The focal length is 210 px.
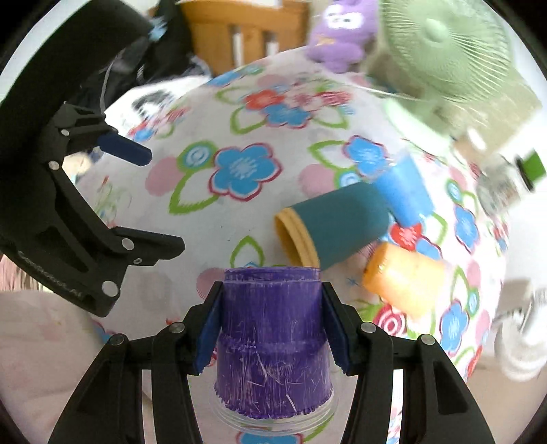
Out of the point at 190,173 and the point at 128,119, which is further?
the point at 128,119

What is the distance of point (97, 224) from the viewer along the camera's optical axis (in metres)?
0.075

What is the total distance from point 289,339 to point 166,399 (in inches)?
2.28

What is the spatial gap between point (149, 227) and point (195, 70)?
84.5 cm

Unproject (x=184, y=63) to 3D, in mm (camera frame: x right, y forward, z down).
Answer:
(-383, 636, -744)

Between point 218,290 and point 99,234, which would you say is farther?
point 218,290

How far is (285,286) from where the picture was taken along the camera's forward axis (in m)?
0.091

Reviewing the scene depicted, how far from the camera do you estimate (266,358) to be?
81 mm

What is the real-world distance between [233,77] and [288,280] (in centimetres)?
40.8

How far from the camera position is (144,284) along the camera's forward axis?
0.201 metres

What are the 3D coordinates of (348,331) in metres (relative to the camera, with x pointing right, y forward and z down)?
(0.031, 0.074, 0.039)

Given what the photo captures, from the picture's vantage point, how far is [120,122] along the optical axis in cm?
36.0

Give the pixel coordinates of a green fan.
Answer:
[444, 51]

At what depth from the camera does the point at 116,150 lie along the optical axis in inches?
5.17

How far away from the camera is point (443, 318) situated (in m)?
0.199

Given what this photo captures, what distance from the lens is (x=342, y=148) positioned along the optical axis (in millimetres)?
272

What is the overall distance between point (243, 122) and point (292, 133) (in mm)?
74

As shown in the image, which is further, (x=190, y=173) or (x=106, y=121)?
(x=106, y=121)
